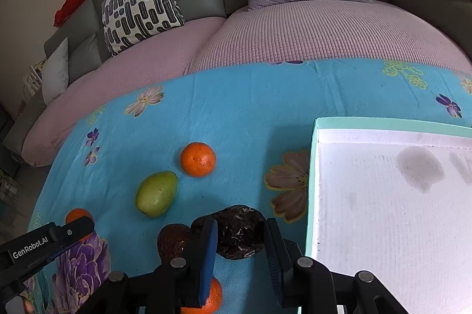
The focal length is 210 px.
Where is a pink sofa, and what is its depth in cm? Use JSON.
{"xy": [306, 32], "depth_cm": 31.5}
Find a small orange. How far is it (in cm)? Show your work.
Pixel: (197, 159)
Edges: (180, 159), (216, 159)
Apparent size = 216 − 180 = 36 px
Real size ≈ 3.6 cm
Depth = focal length × real size ÷ apparent size = 210 × 3.6 ÷ 36 = 21.0 cm
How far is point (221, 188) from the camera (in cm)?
19.2
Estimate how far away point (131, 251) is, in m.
0.18
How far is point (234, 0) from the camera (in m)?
0.61
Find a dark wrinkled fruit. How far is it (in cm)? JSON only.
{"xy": [239, 236], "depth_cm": 11.5}
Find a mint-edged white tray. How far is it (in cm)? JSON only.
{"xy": [311, 195], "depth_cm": 13.2}
